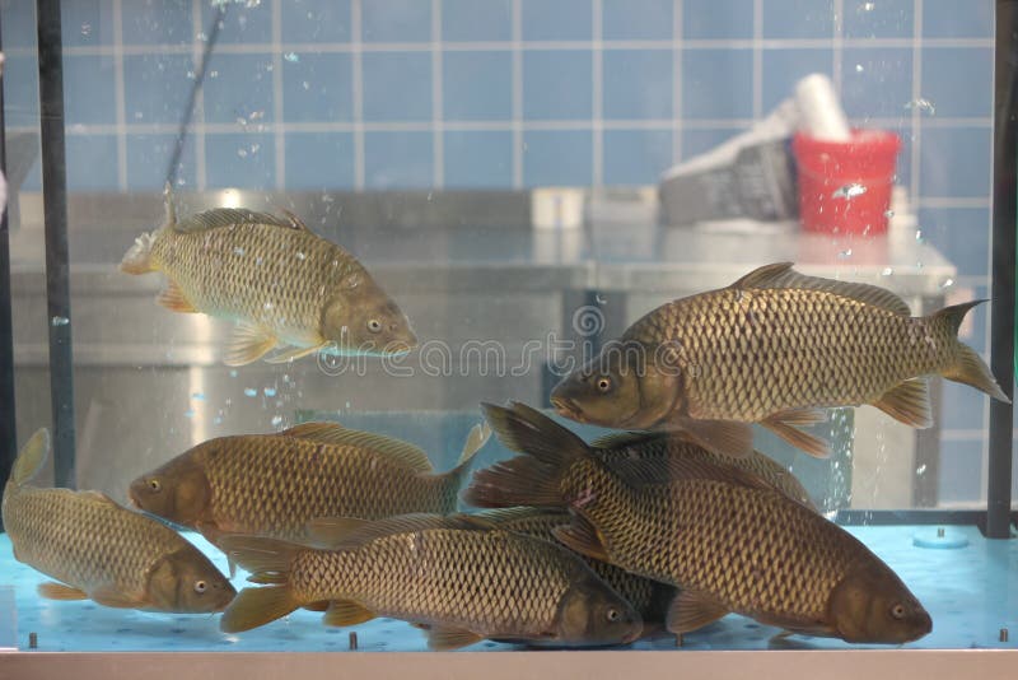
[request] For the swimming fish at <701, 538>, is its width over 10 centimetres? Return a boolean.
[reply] true
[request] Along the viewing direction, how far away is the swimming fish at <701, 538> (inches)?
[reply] The depth is 67.1 inches.
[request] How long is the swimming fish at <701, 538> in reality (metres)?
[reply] Best guess, 0.490 metres.
